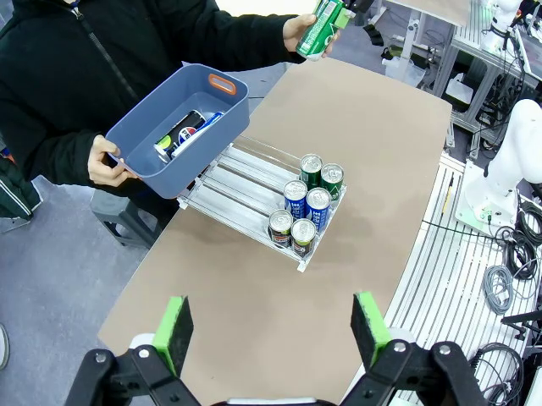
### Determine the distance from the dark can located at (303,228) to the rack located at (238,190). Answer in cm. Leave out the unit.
26.4

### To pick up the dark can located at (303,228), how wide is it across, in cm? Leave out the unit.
4.5

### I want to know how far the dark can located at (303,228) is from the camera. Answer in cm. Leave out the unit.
62.3

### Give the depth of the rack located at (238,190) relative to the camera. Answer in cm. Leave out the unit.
81.7

